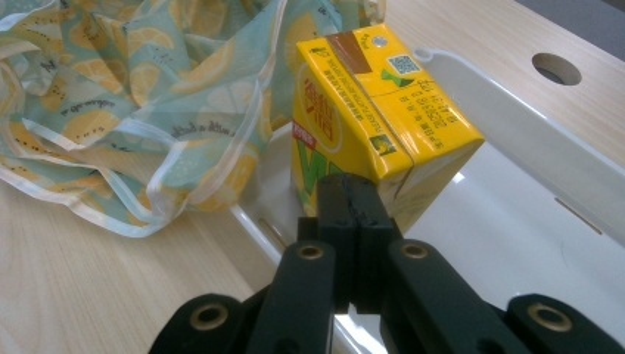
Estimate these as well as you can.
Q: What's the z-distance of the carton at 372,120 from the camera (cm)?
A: 11.4 cm
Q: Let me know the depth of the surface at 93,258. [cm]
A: 17.5 cm
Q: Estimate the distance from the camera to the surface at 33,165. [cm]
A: 18.6 cm
